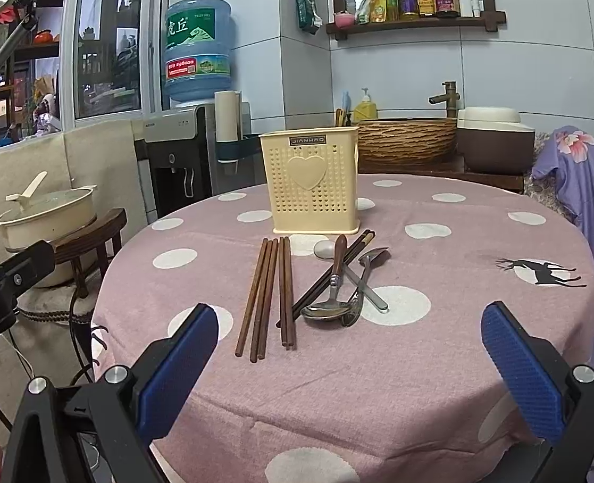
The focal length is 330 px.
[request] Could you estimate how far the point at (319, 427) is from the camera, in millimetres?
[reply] 187 millimetres
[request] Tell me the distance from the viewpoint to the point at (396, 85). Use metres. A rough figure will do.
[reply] 1.22 metres
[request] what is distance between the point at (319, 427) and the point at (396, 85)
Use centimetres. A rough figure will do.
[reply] 135 centimetres
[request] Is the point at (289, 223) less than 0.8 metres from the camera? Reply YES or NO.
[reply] YES
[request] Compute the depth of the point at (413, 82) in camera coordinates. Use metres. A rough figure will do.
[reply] 1.18 metres
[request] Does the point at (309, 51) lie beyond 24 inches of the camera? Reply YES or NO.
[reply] YES
